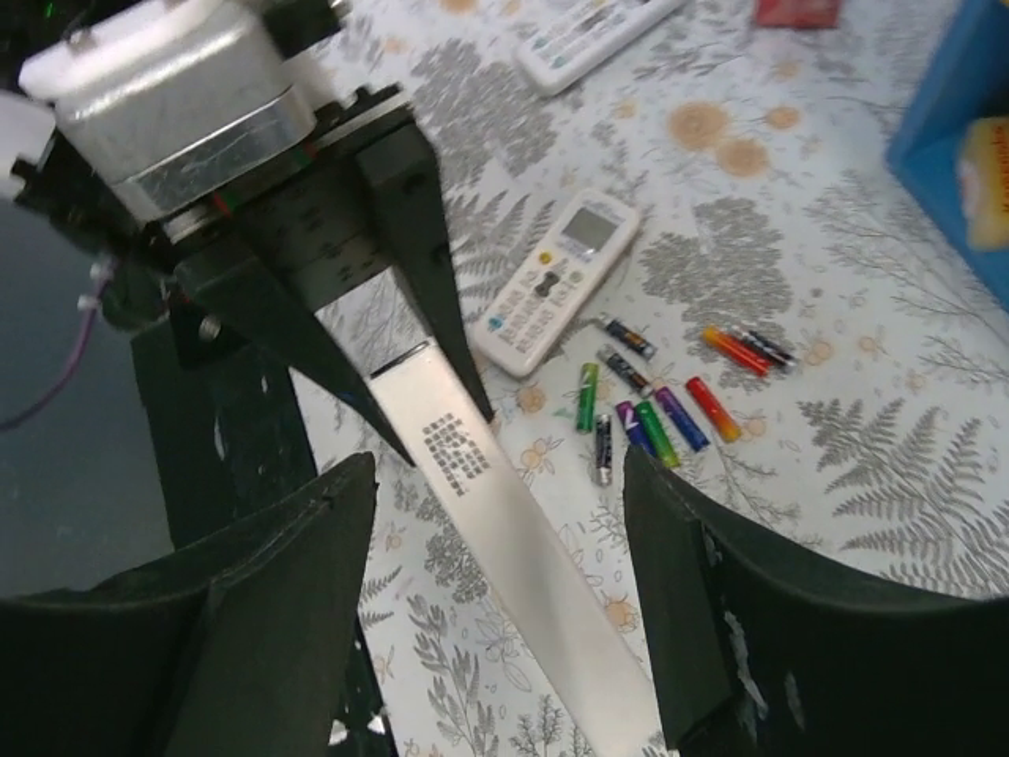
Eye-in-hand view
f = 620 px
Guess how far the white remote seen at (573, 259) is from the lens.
It's about 394 millimetres away.

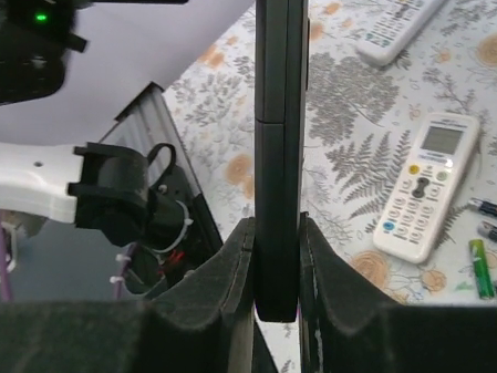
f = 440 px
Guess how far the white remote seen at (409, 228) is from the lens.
It's about 344 millimetres away.

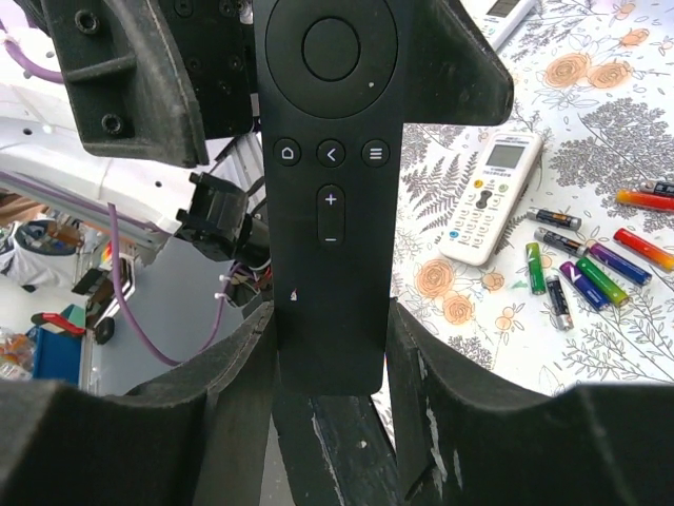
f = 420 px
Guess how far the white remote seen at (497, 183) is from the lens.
It's about 368 millimetres away.

